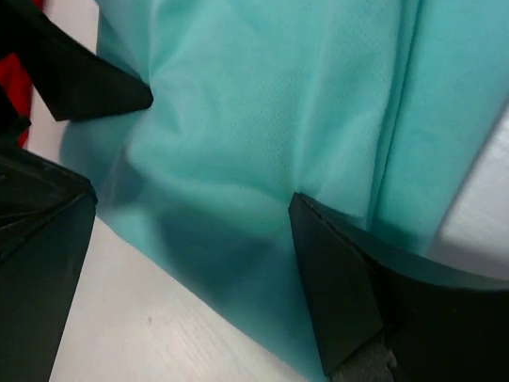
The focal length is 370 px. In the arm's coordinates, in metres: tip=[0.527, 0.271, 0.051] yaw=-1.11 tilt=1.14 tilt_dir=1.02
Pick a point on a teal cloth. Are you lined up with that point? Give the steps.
Teal cloth: at (327, 66)
Where the gripper would land if lowered vertically: (231, 199)
Error right in the image ≈ 0.047 m
Error up in the image ≈ 0.050 m
Image right, in the arm's axes = (cos(yaw), sin(yaw)) = (cos(-1.11), sin(-1.11)) = (0.445, -0.896)
Image up, in the arm's axes = (-sin(yaw), cos(yaw)) = (0.896, 0.445)
Move = error right × image right + error up × image up = 0.047 × (0.445, -0.896) + 0.050 × (0.896, 0.445) = (0.066, -0.020) m
Goal = tip + move = (0.527, 0.271) + (0.066, -0.020) = (0.593, 0.251) m
Distance to move = √(0.066² + (-0.020)²) = 0.069 m
Lined up (within 0.02 m)? 0.069 ≥ 0.02, so no
